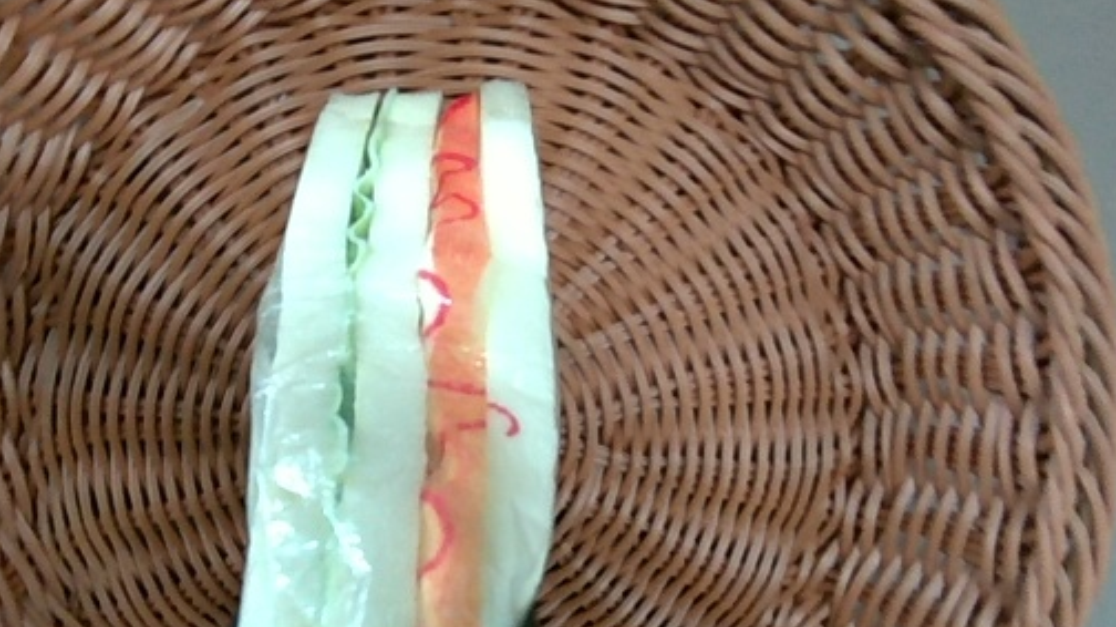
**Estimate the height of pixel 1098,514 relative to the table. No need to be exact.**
Pixel 1098,514 is 2 inches above the table.

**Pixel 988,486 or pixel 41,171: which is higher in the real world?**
The one that's higher is pixel 988,486.

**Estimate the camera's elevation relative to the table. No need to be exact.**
The camera is 9 inches above the table.

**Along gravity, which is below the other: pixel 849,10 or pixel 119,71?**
The one that's lower is pixel 119,71.

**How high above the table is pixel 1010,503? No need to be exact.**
Pixel 1010,503 is 2 inches above the table.

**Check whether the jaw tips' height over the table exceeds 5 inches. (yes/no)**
no

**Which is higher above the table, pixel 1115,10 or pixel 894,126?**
The one that's higher is pixel 894,126.

